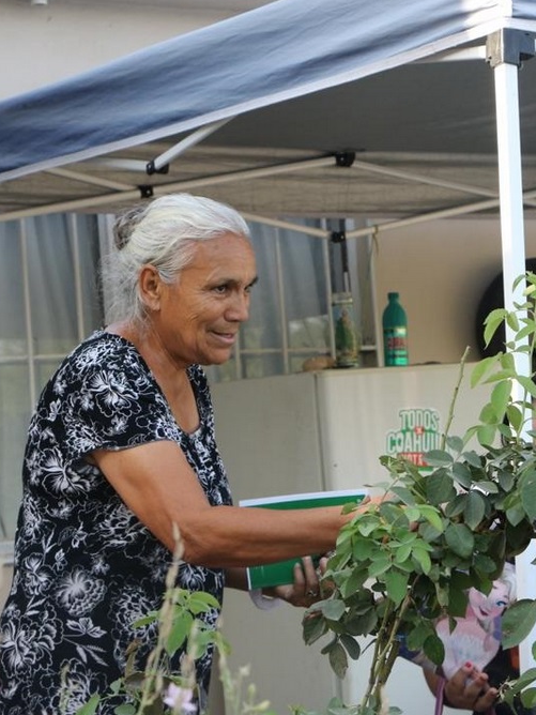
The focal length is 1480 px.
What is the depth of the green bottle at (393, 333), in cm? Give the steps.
Opposite edges: (393, 291), (396, 366)
Physical size ≈ 29.8 cm
Apparent size = sqrt((396 - 393)^2 + (366 - 291)^2) = 75 px
Depth = focal length * physical size / apparent size = 1480 * 29.8 / 75 = 588.1 cm
